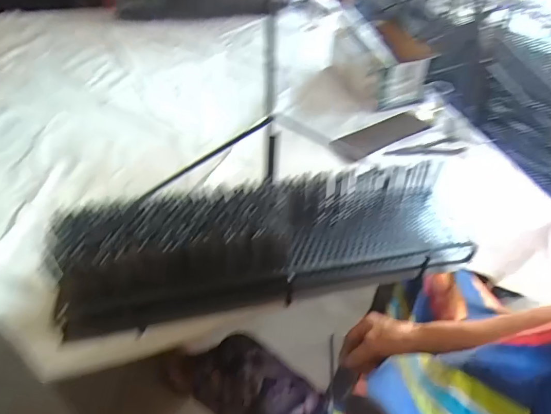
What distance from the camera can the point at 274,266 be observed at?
548 millimetres

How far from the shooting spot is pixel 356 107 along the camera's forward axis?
100.5 cm

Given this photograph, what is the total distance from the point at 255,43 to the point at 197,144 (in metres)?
0.543

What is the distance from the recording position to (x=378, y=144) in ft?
2.879

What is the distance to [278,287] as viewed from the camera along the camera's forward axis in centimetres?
56.0

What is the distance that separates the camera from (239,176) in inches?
33.09

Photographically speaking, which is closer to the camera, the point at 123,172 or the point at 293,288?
the point at 293,288

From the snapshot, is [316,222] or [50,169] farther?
[50,169]

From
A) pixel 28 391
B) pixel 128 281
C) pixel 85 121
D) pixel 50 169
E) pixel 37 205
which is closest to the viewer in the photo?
pixel 128 281

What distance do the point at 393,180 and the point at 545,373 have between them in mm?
462

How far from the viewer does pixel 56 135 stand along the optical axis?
87.8 centimetres

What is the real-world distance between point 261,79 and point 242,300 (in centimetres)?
82.7

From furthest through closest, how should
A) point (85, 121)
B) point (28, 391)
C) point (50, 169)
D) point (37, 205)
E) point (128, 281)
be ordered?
point (85, 121), point (50, 169), point (37, 205), point (28, 391), point (128, 281)

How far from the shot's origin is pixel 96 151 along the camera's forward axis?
2.824ft

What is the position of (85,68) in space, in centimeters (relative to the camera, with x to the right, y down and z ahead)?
(-54.6, -39.8, 110.7)

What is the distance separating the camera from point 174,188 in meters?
0.555

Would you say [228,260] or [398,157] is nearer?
[228,260]

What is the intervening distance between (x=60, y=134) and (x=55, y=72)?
0.269 metres

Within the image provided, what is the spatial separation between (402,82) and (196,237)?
722mm

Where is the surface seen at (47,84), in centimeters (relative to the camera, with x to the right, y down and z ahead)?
(-58.3, -31.2, 98.6)

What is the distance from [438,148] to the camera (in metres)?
0.884

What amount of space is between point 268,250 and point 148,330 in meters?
0.207

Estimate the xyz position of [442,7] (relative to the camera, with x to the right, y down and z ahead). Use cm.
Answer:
(80.3, -96.0, 185.1)
